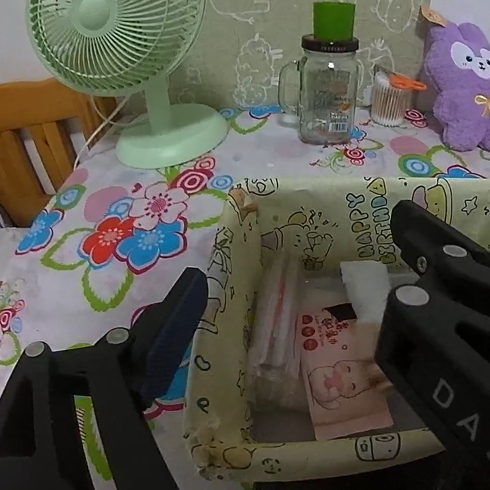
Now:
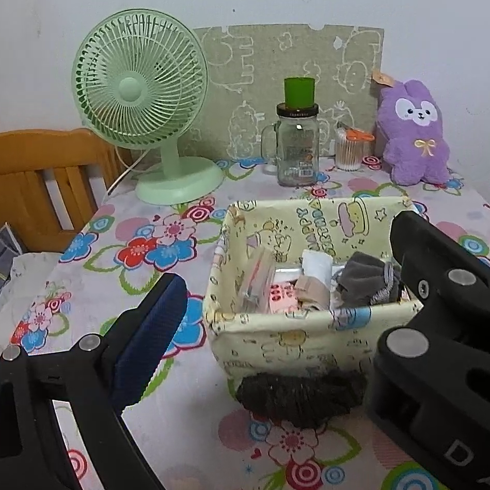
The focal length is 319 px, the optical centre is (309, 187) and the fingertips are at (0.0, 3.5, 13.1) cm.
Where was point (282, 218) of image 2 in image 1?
[321, 208]
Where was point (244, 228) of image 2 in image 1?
[257, 224]
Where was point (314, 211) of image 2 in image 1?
[375, 198]
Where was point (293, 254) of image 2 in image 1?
[332, 259]
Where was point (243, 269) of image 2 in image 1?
[256, 288]
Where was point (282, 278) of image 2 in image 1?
[316, 300]
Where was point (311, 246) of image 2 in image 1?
[363, 249]
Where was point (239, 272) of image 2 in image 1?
[249, 299]
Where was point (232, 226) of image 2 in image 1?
[236, 226]
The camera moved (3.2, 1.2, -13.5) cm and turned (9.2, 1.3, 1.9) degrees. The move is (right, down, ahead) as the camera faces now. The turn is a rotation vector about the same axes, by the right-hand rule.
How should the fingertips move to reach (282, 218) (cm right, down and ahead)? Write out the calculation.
Match in image 1: (321, 208)
Lens distortion: small
Without the rotation = (321, 208) rotated by (-9.2, -1.3, -1.9) degrees = (316, 260)
Shift in y = 260 − 218 = 42 px
Pixels from centre = 260 − 187 = 73 px
Depth = (focal length × move down − pixels from centre × move ahead) ÷ shift = (319 × 1.2 − 73 × (-13.5)) ÷ 42 = (382.8 − (-985.5)) ÷ 42 = 1368.3 ÷ 42 = 32.6 cm
Right of the camera = (x − centre x) × depth ÷ focal length = (282 − 309) × 32.6 ÷ 319 = -2.8 cm
Down from the camera = (y − centre y) × depth ÷ focal length = (218 − 187) × 32.6 ÷ 319 = 3.2 cm
Offset = (right, down, depth) − fingertips = (-2.8, 3.2, 32.6) − (0.0, 3.5, 13.1) = (-2.8, -0.3, 19.5) cm
Between the fingers? no
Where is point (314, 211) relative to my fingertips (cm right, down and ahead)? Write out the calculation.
Match in image 1: (375, 198)
Lens distortion: small
Without the rotation = (375, 198) rotated by (-9.2, -1.3, -1.9) degrees = (370, 248)
Shift in x = 370 − 314 = 56 px
Pixels from centre = 370 − 309 = 61 px
Depth = (focal length × move right − pixels from centre × move ahead) ÷ shift = (319 × 3.2 − 61 × (-13.5)) ÷ 56 = (1020.8 − (-823.5)) ÷ 56 = 1844.3 ÷ 56 = 32.9 cm
Right of the camera = (x − centre x) × depth ÷ focal length = (314 − 309) × 32.9 ÷ 319 = 0.5 cm
Down from the camera = (y − centre y) × depth ÷ focal length = (211 − 187) × 32.9 ÷ 319 = 2.5 cm
Offset = (right, down, depth) − fingertips = (0.5, 2.5, 32.9) − (0.0, 3.5, 13.1) = (0.5, -1.0, 19.8) cm
Between the fingers? no
